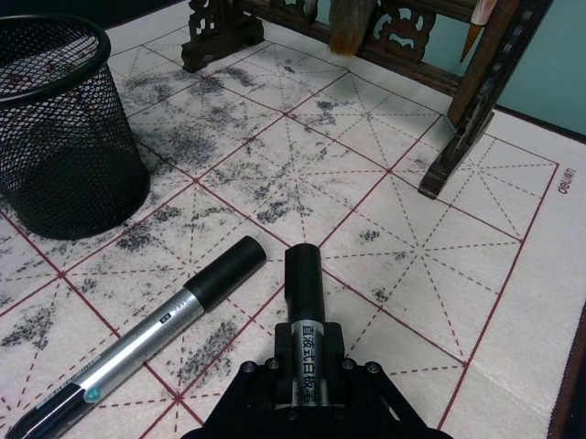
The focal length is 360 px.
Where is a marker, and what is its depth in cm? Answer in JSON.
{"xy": [56, 415], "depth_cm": 14.6}
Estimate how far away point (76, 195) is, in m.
0.199
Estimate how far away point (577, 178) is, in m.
0.271
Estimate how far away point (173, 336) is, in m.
0.184
